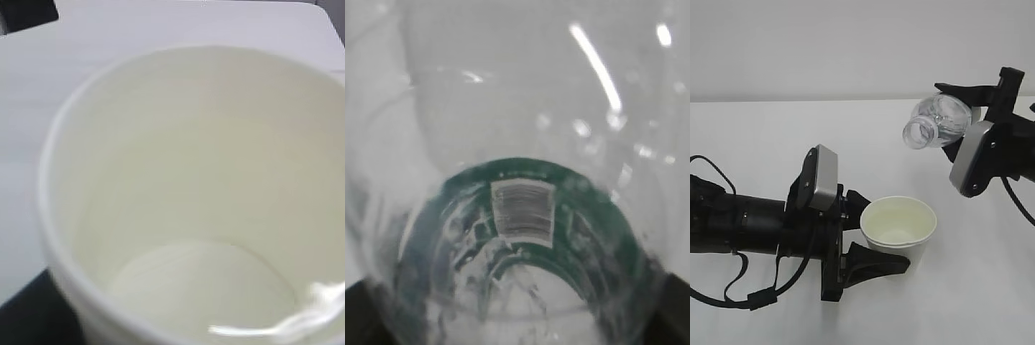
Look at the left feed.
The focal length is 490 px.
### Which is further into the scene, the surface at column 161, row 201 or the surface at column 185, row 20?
the surface at column 185, row 20

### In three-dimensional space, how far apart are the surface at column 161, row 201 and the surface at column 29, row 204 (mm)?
171 mm

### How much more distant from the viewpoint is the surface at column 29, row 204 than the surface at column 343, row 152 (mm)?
180 mm

